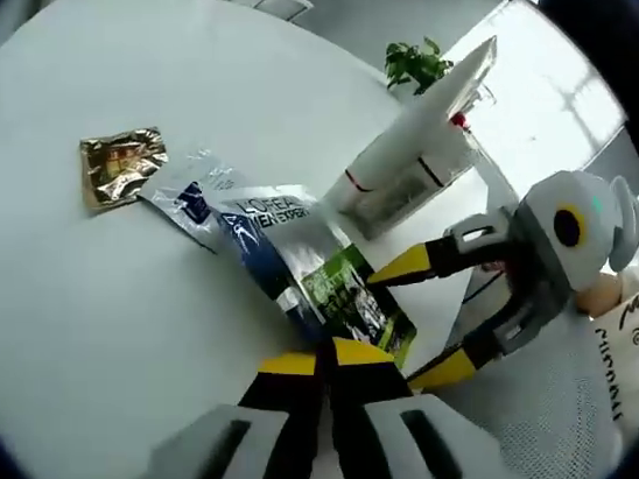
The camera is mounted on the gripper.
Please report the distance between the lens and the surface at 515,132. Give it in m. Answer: approx. 1.600 meters
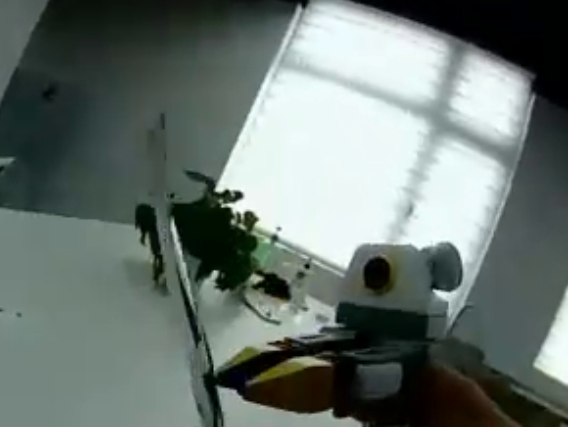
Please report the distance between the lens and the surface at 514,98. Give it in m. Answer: approx. 2.469 meters
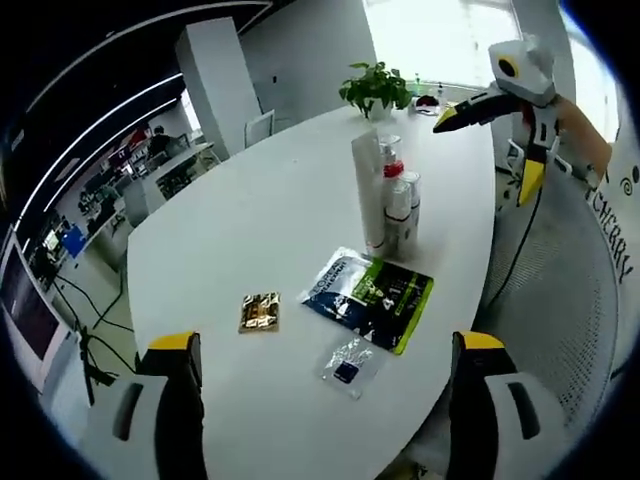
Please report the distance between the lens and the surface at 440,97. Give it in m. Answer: approx. 1.233 meters
